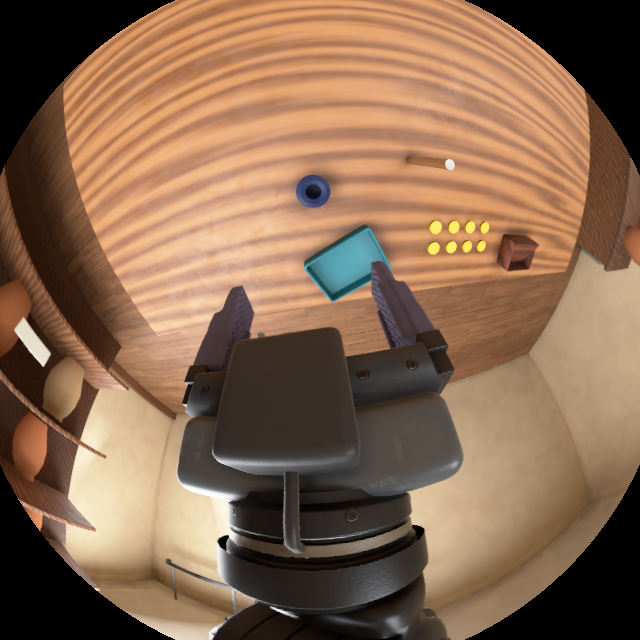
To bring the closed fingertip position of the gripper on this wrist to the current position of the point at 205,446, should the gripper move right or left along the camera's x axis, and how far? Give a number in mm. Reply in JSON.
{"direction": "left", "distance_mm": 29}

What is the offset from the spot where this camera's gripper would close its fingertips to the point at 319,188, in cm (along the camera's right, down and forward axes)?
(0.8, -20.6, 16.4)

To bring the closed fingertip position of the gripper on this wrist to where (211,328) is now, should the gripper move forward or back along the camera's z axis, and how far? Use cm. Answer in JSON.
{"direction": "back", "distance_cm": 4.0}

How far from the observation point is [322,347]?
52mm

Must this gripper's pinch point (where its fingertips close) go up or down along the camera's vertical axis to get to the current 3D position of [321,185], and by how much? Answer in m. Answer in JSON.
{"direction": "up", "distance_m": 0.189}

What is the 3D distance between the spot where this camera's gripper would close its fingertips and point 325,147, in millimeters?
290

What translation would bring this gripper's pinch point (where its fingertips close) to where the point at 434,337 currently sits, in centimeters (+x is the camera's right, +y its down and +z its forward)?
(5.9, 3.1, -7.2)

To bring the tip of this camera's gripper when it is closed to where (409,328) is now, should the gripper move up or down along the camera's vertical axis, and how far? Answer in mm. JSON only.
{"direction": "down", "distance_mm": 28}

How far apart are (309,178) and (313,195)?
0.049m

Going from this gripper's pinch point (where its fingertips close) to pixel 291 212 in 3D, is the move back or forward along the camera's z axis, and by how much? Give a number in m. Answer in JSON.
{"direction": "forward", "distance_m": 0.194}

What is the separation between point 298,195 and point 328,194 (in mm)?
48

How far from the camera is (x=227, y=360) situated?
110mm

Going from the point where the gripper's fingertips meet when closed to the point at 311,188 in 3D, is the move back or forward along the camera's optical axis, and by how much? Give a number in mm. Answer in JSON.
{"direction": "forward", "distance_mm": 163}

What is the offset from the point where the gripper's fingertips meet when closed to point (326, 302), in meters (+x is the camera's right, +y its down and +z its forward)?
(0.024, -0.017, 0.339)

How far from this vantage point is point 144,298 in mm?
435

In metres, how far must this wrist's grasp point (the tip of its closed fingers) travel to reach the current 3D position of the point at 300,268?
0.288

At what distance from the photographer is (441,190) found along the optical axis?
31.9 cm

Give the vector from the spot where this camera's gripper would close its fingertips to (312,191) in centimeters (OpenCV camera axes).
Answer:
(-0.4, -20.1, 16.7)

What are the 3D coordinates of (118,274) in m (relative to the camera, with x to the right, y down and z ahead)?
(-0.538, -0.122, 0.373)

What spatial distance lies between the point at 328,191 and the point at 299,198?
0.048 metres
